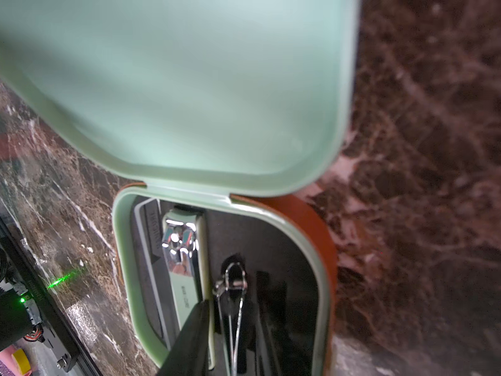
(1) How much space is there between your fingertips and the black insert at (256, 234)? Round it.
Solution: 4 cm
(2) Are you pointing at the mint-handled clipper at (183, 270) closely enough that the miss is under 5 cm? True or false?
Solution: true
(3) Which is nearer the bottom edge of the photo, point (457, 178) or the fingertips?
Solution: the fingertips
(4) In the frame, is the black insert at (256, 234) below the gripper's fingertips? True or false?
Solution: false
